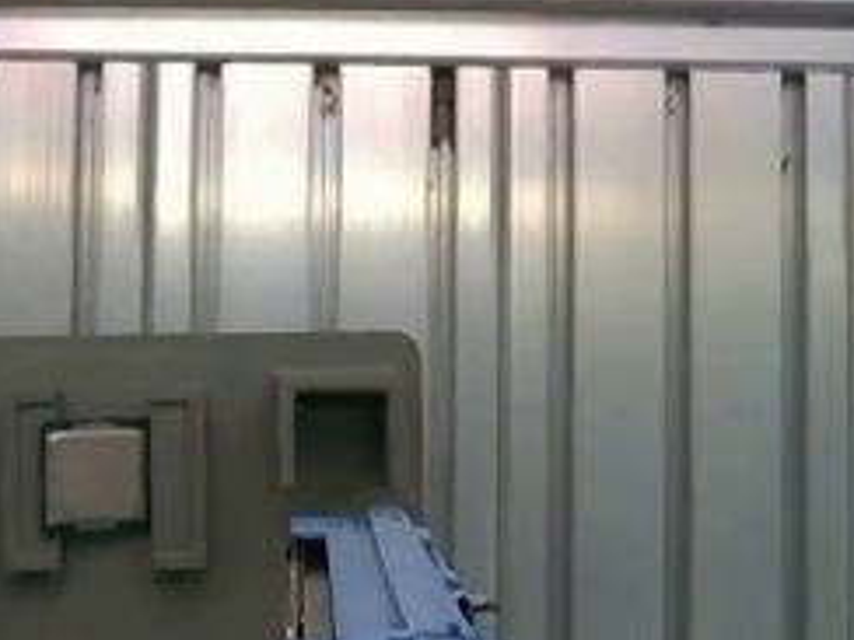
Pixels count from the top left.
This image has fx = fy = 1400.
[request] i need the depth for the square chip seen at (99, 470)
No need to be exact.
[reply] 45 cm
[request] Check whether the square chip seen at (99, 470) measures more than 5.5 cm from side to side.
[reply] no
